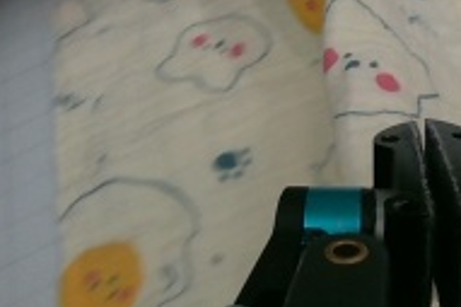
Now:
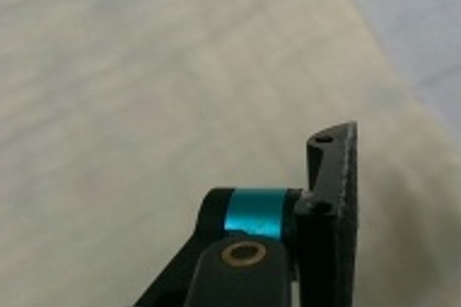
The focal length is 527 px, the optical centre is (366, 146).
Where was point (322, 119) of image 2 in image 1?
hidden
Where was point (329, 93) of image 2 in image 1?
hidden
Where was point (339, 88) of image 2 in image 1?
hidden
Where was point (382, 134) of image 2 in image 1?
hidden
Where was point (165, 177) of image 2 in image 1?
hidden
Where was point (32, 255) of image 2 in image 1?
out of view
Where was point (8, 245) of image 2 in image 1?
out of view
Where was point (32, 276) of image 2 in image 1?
out of view
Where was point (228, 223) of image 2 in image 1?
on the gripper
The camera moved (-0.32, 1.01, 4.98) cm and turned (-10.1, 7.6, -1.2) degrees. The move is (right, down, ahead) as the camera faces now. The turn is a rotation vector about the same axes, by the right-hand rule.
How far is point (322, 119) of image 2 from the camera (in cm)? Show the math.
Same point in image 1: hidden, so can't triangulate
Depth ≈ 14.1 cm
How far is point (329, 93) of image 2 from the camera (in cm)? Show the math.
Same point in image 1: hidden, so can't triangulate
Depth ≈ 14.4 cm
